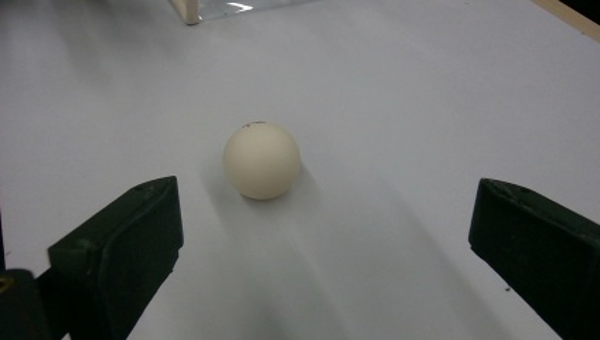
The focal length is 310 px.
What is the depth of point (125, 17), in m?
0.245
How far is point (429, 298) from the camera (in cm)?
14.9
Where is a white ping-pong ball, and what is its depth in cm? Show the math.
Location: (261, 159)
Endpoints: (262, 122), (262, 200)
Apparent span = 200 − 122 = 78 px
Real span ≈ 3.9 cm
Depth = focal length × real span ÷ apparent span = 310 × 3.9 ÷ 78 = 15.5 cm
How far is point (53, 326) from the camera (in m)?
0.056
